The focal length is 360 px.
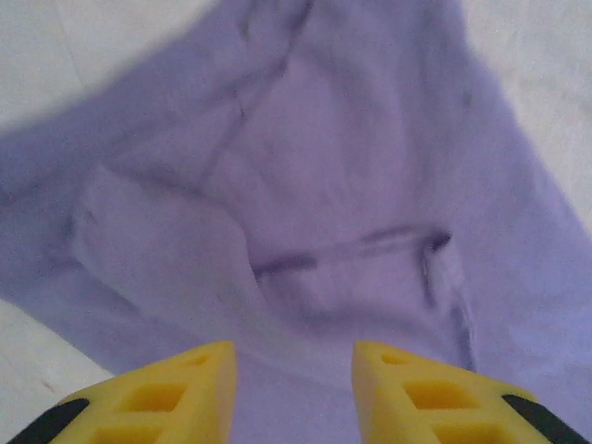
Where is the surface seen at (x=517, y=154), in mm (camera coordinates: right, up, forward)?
(120, 36, 190)

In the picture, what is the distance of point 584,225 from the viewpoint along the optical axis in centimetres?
20.7

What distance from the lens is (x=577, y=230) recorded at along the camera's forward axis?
206 millimetres

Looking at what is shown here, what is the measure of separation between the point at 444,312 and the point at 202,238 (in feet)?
0.438

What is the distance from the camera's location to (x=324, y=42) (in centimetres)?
16.0

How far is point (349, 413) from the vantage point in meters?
0.192

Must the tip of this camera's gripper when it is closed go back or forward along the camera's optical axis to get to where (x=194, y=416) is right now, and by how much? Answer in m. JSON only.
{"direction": "back", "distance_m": 0.034}

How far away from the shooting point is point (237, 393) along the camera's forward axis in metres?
0.177

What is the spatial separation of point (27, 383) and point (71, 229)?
70 millimetres

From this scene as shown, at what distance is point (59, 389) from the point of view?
0.158 m

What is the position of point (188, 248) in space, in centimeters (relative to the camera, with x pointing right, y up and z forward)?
(-4.5, -1.1, 16.1)

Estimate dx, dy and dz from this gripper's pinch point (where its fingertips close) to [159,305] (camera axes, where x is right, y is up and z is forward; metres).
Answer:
(-0.060, -0.002, 0.069)

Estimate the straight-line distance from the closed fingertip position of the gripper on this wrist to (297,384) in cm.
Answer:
10.2

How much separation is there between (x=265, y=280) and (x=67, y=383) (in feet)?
0.320

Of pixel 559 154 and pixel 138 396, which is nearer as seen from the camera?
pixel 138 396

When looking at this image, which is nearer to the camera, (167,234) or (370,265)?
(167,234)

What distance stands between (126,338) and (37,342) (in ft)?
0.117

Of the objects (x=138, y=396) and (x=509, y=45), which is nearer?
(x=138, y=396)

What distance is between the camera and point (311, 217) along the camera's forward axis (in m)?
0.171

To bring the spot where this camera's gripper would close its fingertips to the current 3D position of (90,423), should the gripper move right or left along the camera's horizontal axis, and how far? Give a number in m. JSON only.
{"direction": "left", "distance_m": 0.033}

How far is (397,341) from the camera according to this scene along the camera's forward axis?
192 mm

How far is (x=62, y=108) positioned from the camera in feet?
0.466

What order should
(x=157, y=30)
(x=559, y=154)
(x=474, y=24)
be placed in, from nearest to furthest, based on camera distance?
1. (x=157, y=30)
2. (x=474, y=24)
3. (x=559, y=154)

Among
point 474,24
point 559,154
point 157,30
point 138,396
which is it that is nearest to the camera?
point 138,396

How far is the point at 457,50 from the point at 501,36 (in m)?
0.026

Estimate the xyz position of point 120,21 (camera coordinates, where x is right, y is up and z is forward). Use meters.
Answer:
(-0.067, 0.079, 0.142)

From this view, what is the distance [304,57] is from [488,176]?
11.2cm
